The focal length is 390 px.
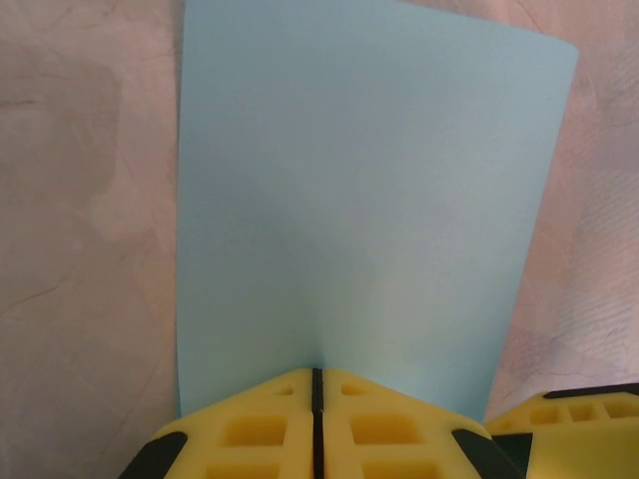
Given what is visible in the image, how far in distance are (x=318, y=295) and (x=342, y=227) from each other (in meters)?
0.016

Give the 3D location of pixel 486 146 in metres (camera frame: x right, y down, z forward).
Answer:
(0.049, -0.027, 0.110)

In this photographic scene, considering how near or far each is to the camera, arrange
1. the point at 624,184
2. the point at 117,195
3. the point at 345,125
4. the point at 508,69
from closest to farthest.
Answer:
the point at 117,195, the point at 345,125, the point at 508,69, the point at 624,184

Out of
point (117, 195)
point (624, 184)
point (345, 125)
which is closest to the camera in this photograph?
point (117, 195)

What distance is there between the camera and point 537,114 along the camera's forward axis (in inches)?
4.79

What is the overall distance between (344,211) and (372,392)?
0.125 ft

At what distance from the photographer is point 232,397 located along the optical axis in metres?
0.074

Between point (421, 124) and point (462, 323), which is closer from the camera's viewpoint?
point (421, 124)

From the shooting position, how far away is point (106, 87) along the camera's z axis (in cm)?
5.7

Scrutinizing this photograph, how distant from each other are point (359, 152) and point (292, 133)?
1.7 cm

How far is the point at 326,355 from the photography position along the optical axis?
0.094 meters

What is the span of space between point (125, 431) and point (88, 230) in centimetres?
3.7

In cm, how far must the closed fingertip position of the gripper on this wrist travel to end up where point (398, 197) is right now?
5.0

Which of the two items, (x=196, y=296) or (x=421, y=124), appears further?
(x=421, y=124)

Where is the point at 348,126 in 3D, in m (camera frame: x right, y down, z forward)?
(0.007, -0.024, 0.083)

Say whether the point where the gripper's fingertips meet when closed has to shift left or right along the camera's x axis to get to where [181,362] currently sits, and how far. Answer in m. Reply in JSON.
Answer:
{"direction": "left", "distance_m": 0.026}

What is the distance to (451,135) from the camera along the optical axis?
0.101 meters

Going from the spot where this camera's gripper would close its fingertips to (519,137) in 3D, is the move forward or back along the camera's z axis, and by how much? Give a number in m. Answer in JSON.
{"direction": "forward", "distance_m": 0.025}

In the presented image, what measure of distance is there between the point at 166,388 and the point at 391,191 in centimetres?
6.4

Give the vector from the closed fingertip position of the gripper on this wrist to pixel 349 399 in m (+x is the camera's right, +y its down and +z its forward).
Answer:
(0.006, -0.006, -0.020)

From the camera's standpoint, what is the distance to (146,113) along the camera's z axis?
61 millimetres

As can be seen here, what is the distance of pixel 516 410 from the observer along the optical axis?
0.143m

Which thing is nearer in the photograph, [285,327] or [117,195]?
[117,195]

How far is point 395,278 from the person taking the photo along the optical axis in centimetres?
10.0

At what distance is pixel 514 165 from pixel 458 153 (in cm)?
2.9

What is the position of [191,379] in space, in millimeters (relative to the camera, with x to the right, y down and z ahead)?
(-24, 27, 75)

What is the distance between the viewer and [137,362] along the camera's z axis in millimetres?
69
